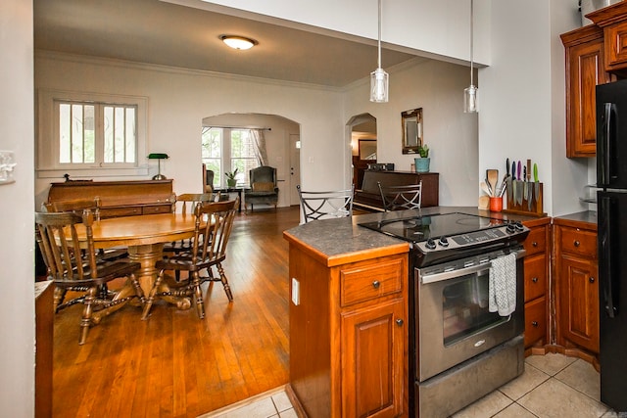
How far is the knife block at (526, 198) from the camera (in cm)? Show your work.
Endpoints: (506, 198), (543, 198)
Actual size ~ 26.7 cm
Size in pixels = 543 - 506 = 37 px
Focal length ~ 330 px
Distance = focal length * actual size / size in pixels = 330 * 26.7 / 37 = 238.1 cm
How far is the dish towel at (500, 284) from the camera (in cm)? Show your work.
Endpoints: (502, 255), (502, 316)
Actual size ~ 32.6 cm
Size in pixels = 316 - 255 = 61 px
Distance = focal length * actual size / size in pixels = 330 * 32.6 / 61 = 176.4 cm
